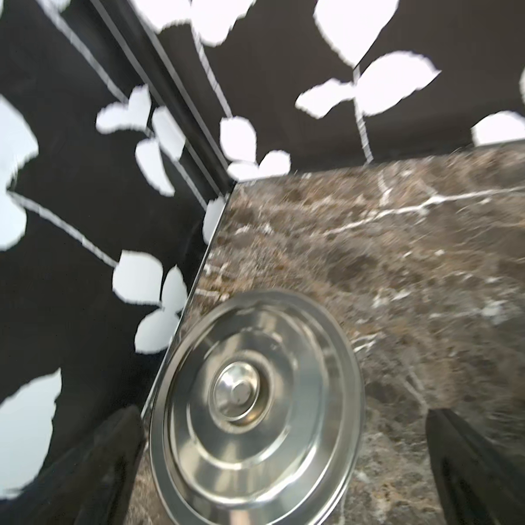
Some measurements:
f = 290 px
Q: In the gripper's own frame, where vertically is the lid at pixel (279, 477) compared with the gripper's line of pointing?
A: 22.2 centimeters down.
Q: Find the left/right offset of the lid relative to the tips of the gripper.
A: 0.3 centimeters left.
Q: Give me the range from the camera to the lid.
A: 28.5 centimeters.
